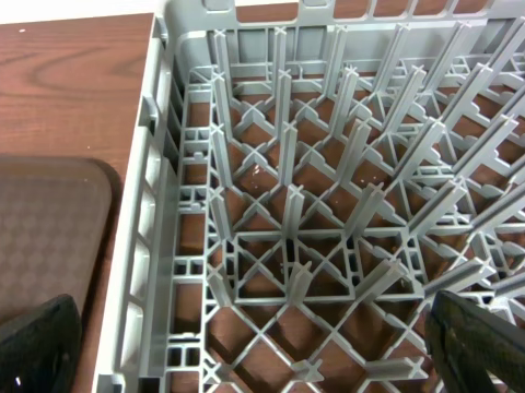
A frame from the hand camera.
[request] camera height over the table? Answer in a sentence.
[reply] The lens's height over the table is 29.5 centimetres.
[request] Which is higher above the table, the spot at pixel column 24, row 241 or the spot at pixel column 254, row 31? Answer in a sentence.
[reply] The one that's higher is the spot at pixel column 254, row 31.
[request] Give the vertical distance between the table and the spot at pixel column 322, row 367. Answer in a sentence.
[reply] Measured up from the table, the spot at pixel column 322, row 367 is at 0.0 centimetres.
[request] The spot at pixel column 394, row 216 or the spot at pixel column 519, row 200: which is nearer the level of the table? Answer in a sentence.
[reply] Of the spot at pixel column 394, row 216 and the spot at pixel column 519, row 200, the spot at pixel column 394, row 216 is lower.
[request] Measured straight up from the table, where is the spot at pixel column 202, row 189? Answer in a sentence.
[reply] Measured up from the table, the spot at pixel column 202, row 189 is at 1.5 centimetres.
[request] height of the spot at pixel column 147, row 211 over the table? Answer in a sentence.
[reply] The spot at pixel column 147, row 211 is 6.8 centimetres above the table.
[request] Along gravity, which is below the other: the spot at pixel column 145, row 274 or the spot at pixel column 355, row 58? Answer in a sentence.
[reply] The one that's lower is the spot at pixel column 355, row 58.
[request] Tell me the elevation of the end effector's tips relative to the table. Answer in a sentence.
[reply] To bring its tips level with the table, the hand must descend 19.5 centimetres.
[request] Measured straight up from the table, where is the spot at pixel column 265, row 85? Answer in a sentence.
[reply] Relative to the table, the height of the spot at pixel column 265, row 85 is 1.6 centimetres.
